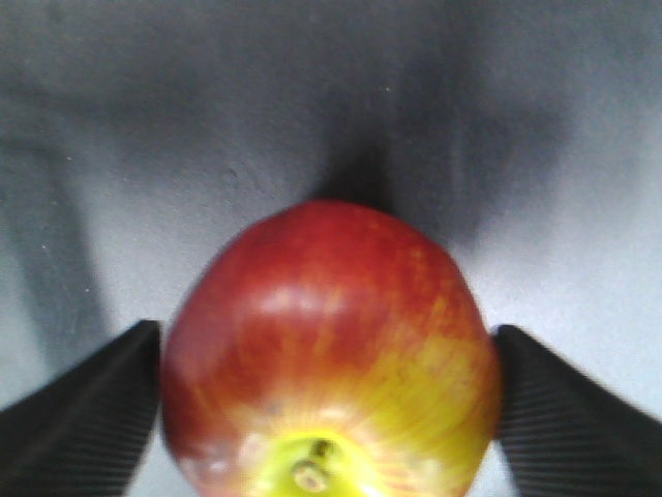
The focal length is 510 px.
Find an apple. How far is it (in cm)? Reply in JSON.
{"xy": [332, 368], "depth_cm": 8.9}
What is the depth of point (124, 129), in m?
0.172
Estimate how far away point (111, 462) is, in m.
0.092
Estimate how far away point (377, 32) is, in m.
0.152
